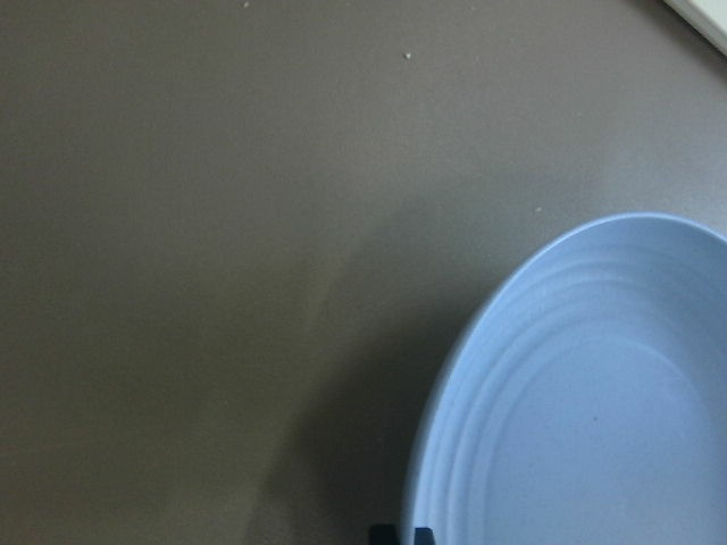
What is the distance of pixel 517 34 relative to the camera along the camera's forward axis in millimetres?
242

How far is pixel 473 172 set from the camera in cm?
22.2

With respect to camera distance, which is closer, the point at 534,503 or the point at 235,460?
the point at 235,460

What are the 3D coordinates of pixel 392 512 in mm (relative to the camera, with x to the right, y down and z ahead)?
(10, 84, 188)

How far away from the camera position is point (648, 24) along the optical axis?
11.13 inches

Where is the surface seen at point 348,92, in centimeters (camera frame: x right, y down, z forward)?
(-0.6, -7.0, 20.2)

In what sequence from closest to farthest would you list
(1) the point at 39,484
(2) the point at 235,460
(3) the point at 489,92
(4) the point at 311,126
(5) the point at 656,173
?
(1) the point at 39,484, (2) the point at 235,460, (4) the point at 311,126, (3) the point at 489,92, (5) the point at 656,173

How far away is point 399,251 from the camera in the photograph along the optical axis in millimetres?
202

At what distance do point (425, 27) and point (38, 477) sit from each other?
0.693ft

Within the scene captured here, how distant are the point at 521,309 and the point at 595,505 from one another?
0.09m

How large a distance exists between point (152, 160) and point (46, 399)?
78 millimetres

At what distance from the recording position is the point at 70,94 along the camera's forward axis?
0.16m

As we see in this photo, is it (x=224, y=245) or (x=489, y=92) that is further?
(x=489, y=92)

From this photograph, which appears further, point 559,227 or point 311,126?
point 559,227

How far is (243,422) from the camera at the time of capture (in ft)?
0.56

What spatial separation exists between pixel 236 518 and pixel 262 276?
0.254ft

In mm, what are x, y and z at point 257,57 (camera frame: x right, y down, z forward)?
(-38, -78, 189)

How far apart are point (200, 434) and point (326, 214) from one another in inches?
3.36

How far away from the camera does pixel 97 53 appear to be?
16.6 cm

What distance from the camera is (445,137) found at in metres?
0.22

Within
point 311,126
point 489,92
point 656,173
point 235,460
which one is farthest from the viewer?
point 656,173

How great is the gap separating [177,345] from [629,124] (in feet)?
0.78

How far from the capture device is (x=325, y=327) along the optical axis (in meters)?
0.19
